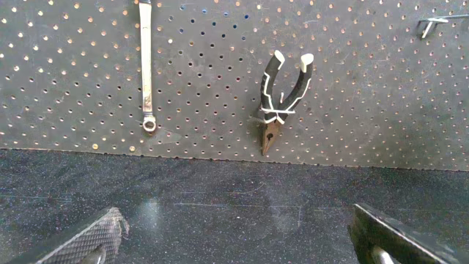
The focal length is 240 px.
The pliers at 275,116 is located 23.8 cm from the end effector's fingertips.
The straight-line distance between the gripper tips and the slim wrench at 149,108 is 26.0 cm.
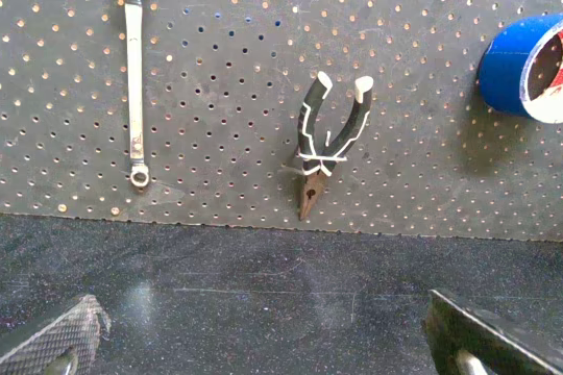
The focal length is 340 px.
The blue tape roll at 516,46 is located 33.0 cm from the end effector's fingertips.
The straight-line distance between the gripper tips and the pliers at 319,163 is 23.8 cm.
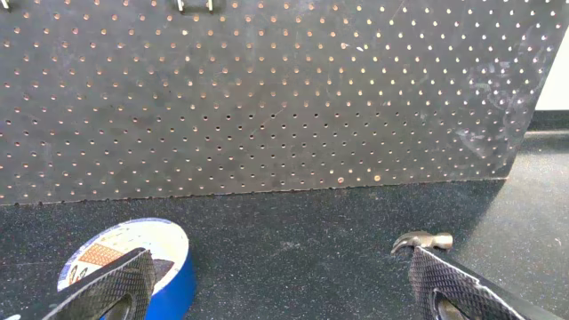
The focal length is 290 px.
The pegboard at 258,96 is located 25.4 cm from the end effector's fingertips.
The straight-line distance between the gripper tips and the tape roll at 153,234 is 20.9 cm.
